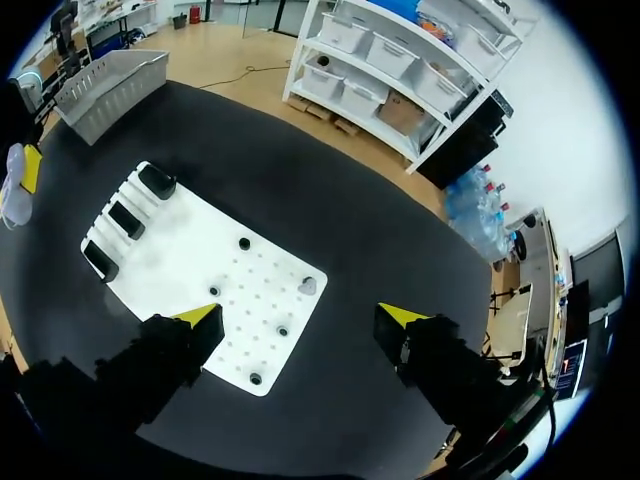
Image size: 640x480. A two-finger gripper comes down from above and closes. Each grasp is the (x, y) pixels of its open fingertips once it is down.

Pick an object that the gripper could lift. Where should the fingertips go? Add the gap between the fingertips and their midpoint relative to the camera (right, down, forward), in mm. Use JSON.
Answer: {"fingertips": [[148, 202], [171, 172]], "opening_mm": 49, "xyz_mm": [-182, -57, 210]}

